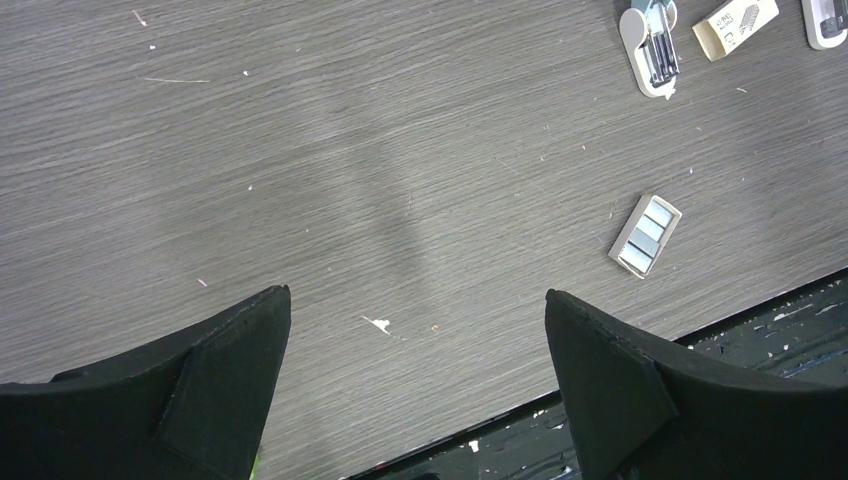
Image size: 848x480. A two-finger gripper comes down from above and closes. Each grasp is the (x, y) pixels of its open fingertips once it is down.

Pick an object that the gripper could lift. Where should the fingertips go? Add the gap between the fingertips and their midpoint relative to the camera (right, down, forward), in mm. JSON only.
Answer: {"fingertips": [[614, 219], [664, 253]], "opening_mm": 52, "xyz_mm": [167, -5, 331]}

